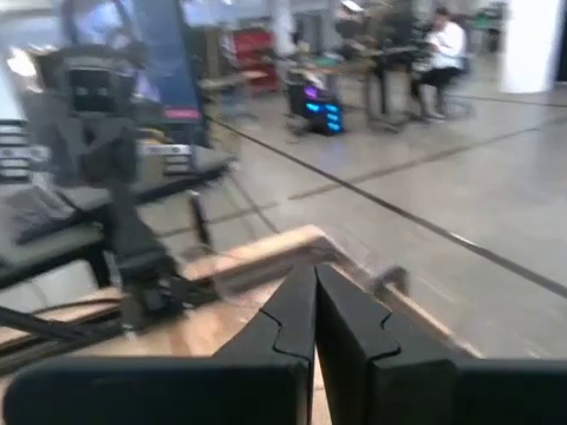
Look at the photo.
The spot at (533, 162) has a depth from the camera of 347.5 cm.
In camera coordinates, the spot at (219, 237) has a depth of 285.8 cm.
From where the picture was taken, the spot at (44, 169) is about 35.0 cm away.
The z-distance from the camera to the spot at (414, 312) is 61.6 cm.
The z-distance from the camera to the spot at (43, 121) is 34.3 cm.
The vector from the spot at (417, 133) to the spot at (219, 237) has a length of 301.8 cm.
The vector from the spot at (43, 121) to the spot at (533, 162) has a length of 400.3 cm.
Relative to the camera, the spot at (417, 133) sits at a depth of 469.4 cm.
